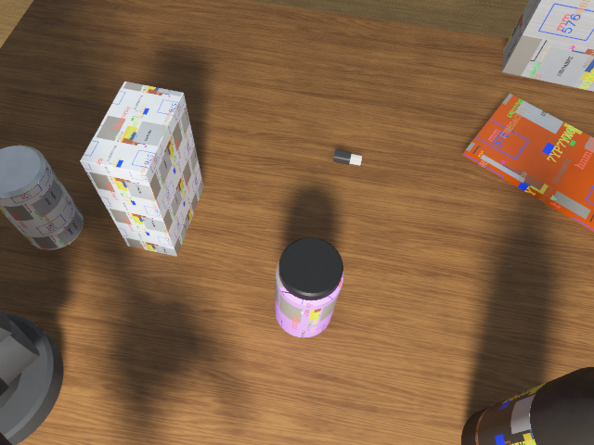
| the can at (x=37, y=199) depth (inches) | 19 |
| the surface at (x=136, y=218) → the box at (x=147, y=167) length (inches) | 4 |
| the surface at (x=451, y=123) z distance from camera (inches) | 28 |
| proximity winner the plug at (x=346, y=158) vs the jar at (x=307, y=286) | jar |
